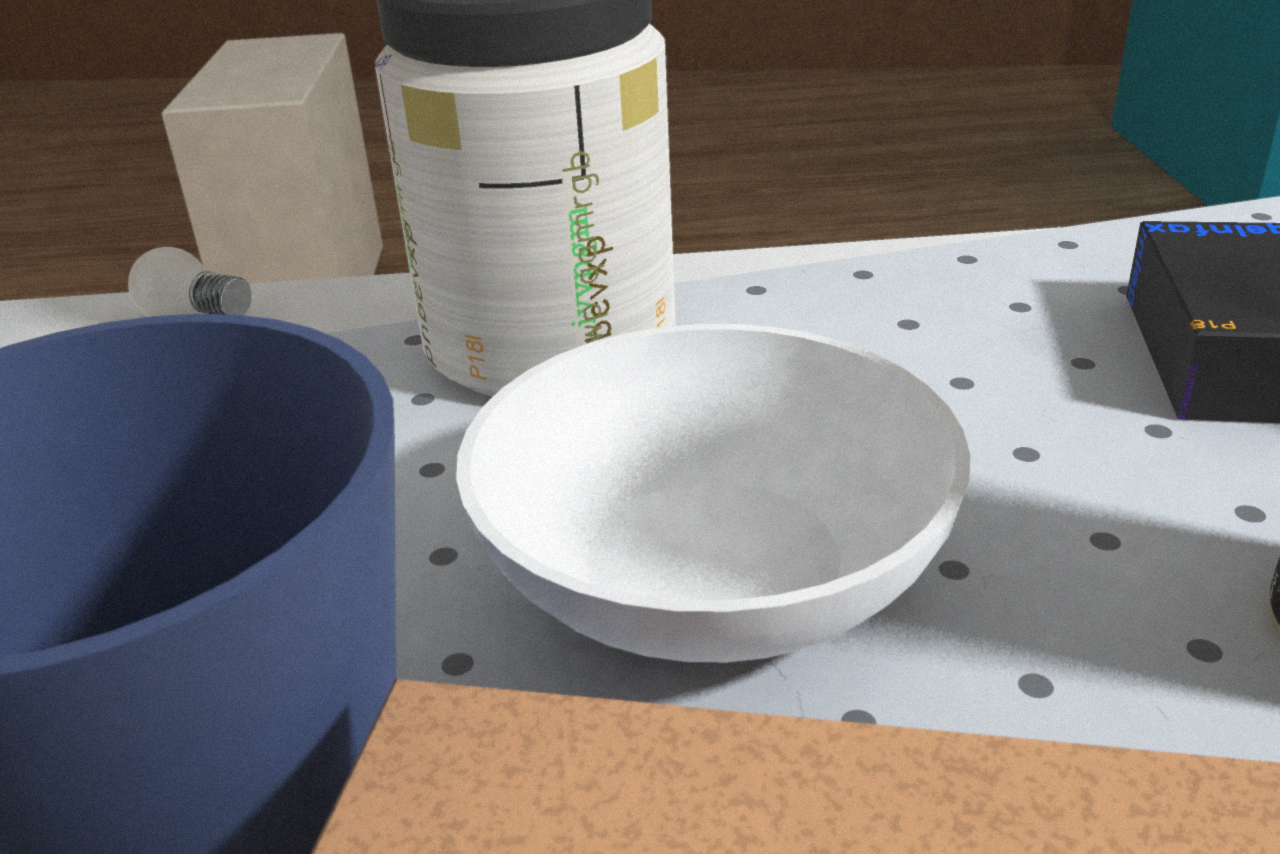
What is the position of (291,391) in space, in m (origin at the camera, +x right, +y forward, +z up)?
(-0.060, 0.203, 0.006)

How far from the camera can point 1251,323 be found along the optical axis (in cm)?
30.7

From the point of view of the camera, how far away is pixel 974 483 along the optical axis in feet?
0.982

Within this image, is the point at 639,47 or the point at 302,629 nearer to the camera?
the point at 302,629

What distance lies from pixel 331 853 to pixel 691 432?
17.6 centimetres

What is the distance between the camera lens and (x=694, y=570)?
0.270m

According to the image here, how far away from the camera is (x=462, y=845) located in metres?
0.142

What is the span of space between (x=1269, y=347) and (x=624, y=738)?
0.751 feet

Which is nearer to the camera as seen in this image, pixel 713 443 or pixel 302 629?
pixel 302 629

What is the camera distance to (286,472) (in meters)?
0.211

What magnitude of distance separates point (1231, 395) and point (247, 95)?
1.616 metres

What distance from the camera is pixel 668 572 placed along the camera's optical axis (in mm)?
270

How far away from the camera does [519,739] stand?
15.6 cm

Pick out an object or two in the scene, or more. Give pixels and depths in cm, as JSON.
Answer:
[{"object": "bulb", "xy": [184, 286], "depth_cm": 38.3}, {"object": "jar", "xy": [528, 176], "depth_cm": 30.0}]

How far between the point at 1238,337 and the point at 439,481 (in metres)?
0.209

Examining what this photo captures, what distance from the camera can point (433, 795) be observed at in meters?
0.149

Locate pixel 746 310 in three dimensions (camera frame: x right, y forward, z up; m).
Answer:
(0.035, 0.385, 0.038)

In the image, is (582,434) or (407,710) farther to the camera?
(582,434)
